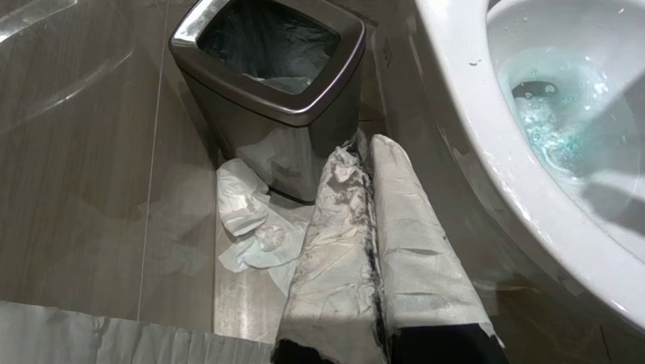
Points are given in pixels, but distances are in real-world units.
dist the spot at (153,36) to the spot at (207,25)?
0.071 metres
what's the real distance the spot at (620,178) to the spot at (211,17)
0.544 metres
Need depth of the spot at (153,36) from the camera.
0.562 metres
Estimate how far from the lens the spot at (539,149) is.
0.563 metres
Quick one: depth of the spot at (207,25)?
0.588 metres
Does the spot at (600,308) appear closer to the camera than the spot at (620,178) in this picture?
yep
